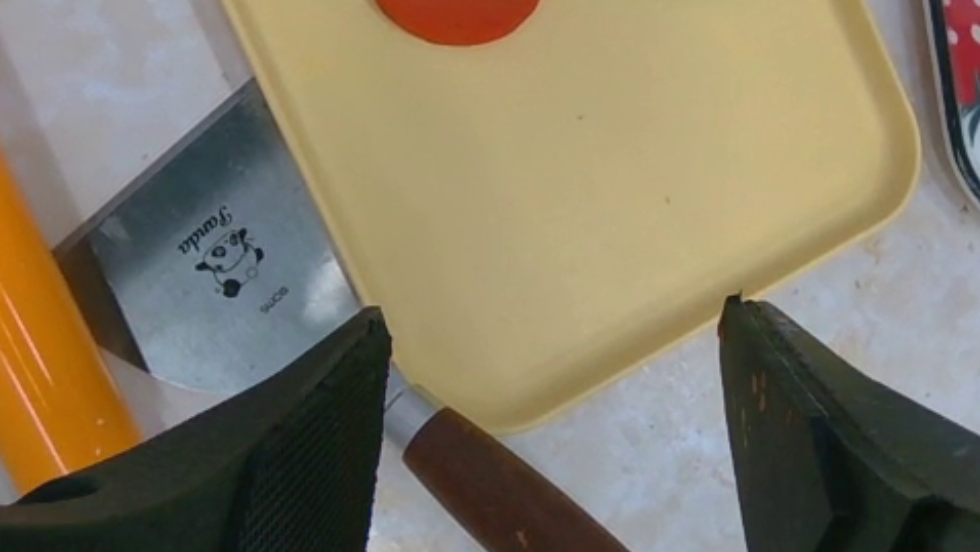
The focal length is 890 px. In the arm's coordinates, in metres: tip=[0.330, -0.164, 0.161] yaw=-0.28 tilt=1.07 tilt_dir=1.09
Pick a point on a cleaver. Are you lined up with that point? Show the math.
Cleaver: at (212, 292)
Where the gripper would land, going straight down: (420, 339)
Gap right in the picture: about -0.063 m
Gap up in the picture: about 0.013 m
Picture right, in the arm's axes = (cos(yaw), sin(yaw)) = (cos(-0.28), sin(-0.28)) = (0.961, -0.276)
Picture up, in the arm's axes = (-sin(yaw), cos(yaw)) = (0.276, 0.961)
Move = gap right * picture right + gap up * picture up = -0.063 * (0.961, -0.276) + 0.013 * (0.276, 0.961) = (-0.057, 0.030) m
Target = tip + move = (0.330, -0.164) + (-0.057, 0.030) = (0.273, -0.134) m
Length of the move = sqrt((-0.057)^2 + 0.030^2) = 0.064 m
Lined up (within 0.02 m)? 0.064 >= 0.02, so no
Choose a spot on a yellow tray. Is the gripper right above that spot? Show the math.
Yellow tray: at (581, 177)
Where the gripper would land, going straight down: (420, 339)
Gap right in the picture: about 0.054 m
Gap up in the picture: about 0.056 m
Picture right, in the arm's axes = (cos(yaw), sin(yaw)) = (cos(-0.28), sin(-0.28)) = (0.961, -0.276)
Picture up, in the arm's axes = (-sin(yaw), cos(yaw)) = (0.276, 0.961)
Move = gap right * picture right + gap up * picture up = 0.054 * (0.961, -0.276) + 0.056 * (0.276, 0.961) = (0.067, 0.039) m
Target = tip + move = (0.330, -0.164) + (0.067, 0.039) = (0.397, -0.125) m
Length of the move = sqrt(0.067^2 + 0.039^2) = 0.078 m
Lined up (within 0.02 m)? 0.078 >= 0.02, so no
